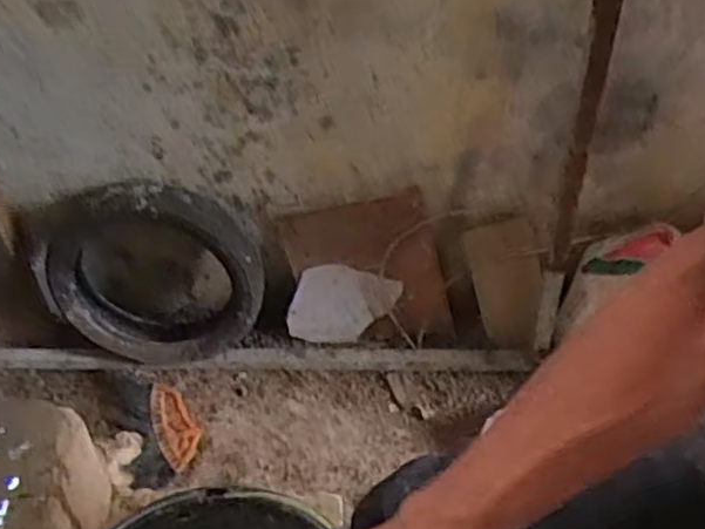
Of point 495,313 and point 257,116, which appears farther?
point 495,313

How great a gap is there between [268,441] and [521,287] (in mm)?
731

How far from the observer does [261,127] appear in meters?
1.721

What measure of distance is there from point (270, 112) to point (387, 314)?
604 mm

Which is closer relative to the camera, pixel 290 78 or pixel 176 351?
pixel 290 78

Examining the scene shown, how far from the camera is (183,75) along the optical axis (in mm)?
1586

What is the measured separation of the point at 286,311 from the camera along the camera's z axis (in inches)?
78.16

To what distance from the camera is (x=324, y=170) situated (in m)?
1.759

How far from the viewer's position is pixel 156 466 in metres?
1.847

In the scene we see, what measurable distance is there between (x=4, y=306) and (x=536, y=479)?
1.933 meters

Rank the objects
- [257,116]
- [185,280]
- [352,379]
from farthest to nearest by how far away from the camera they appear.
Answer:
[185,280] → [352,379] → [257,116]

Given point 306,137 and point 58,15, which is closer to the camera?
point 58,15

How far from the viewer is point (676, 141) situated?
161.0 cm

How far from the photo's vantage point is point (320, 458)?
1878mm

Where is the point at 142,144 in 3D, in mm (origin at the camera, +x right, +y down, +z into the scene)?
(-439, -250, 1684)

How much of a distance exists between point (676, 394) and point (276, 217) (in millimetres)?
1379

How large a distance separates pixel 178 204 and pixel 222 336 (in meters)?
0.390

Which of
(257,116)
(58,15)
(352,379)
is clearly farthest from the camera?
(352,379)

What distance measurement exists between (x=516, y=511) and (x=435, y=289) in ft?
4.905

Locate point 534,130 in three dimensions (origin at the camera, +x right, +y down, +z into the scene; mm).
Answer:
(369, -271, 1649)

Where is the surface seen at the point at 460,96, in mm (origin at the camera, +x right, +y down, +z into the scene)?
(231, -358, 1739)

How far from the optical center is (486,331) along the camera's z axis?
6.759 feet

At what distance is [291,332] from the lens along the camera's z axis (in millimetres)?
2018
